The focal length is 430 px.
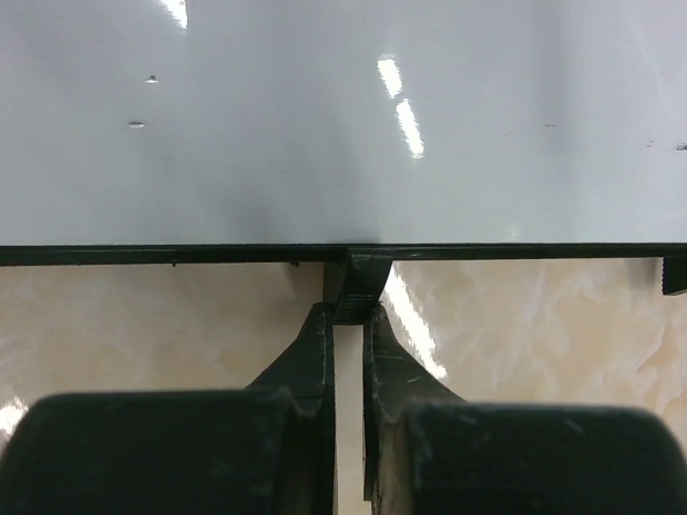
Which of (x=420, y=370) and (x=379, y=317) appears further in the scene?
(x=379, y=317)

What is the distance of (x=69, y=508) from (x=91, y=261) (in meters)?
0.087

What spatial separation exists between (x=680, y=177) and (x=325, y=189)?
4.35 inches

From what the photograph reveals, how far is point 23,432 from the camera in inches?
1.32

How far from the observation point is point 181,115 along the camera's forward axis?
8.6cm

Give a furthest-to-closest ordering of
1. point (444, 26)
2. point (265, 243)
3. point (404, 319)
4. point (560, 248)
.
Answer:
point (404, 319) > point (560, 248) > point (265, 243) > point (444, 26)

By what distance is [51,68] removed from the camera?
79 mm

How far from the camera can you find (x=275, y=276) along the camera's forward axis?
146 mm

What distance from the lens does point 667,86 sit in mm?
107

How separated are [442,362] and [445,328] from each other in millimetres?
13

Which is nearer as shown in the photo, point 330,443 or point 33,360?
point 330,443

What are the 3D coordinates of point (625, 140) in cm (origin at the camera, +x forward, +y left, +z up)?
(11.6, -7.7, 3.2)

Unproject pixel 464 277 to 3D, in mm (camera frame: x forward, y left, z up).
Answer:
(166, -47, -8)

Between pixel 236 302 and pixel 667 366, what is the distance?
0.651ft

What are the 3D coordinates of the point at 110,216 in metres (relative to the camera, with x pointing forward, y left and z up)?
(0.096, 0.052, 0.009)

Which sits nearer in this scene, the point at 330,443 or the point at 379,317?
the point at 330,443

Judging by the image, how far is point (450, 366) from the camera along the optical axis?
0.167 meters

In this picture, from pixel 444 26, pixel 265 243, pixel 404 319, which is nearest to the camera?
pixel 444 26

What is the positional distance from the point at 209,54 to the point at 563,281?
0.522 ft

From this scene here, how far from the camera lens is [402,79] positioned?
91 millimetres

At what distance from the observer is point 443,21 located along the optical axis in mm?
88

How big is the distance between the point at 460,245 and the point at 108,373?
115mm

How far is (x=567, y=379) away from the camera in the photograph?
0.601ft
